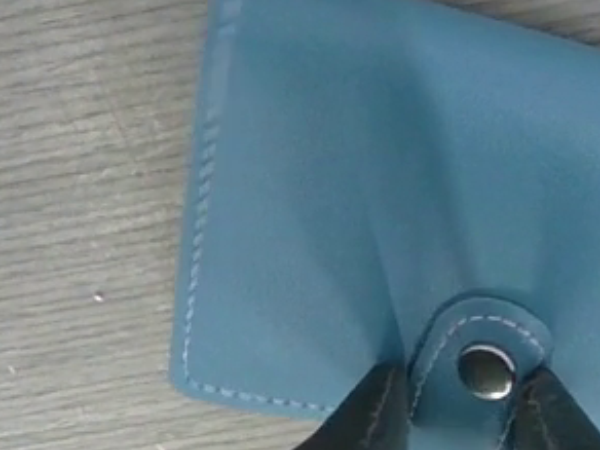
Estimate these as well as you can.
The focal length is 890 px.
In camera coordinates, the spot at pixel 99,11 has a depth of 0.14 m.
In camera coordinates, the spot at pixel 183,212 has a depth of 0.15 m.
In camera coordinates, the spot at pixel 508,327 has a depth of 0.13 m.
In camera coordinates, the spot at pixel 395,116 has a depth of 0.13 m.
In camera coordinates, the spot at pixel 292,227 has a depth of 0.14 m.
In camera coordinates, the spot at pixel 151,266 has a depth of 0.16 m.
